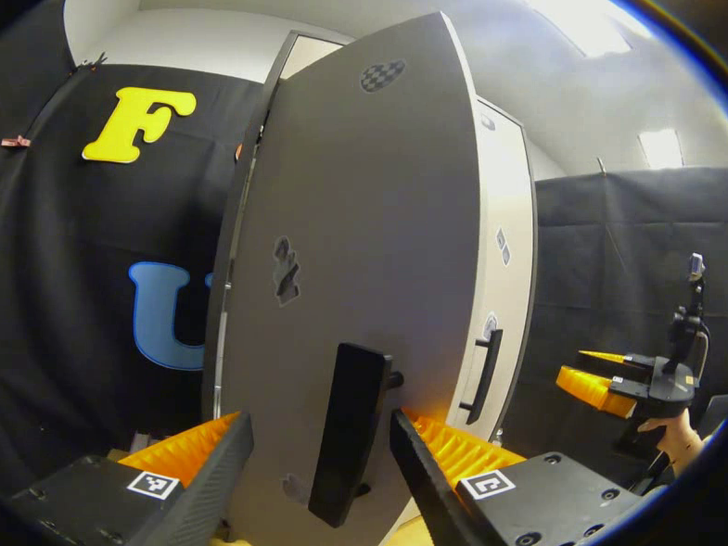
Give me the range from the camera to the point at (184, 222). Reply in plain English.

661 mm from the camera.

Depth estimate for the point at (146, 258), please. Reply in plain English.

600 mm or so.

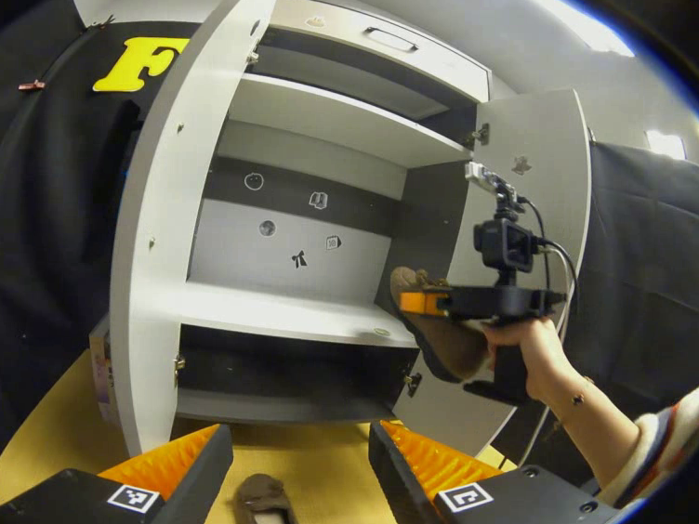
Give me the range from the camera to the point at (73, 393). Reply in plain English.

393 mm from the camera.

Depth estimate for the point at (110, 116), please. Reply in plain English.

555 mm or so.

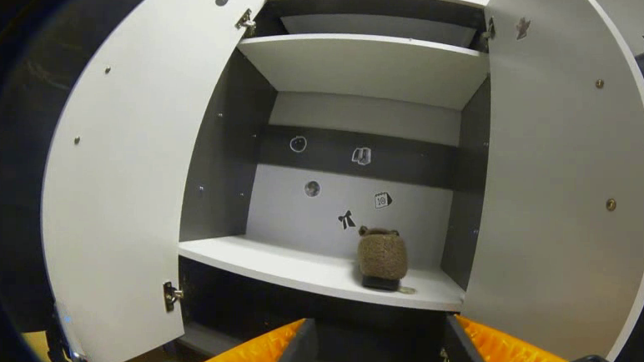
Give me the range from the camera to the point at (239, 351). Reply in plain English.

97 mm from the camera.

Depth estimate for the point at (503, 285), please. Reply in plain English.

203 mm or so.

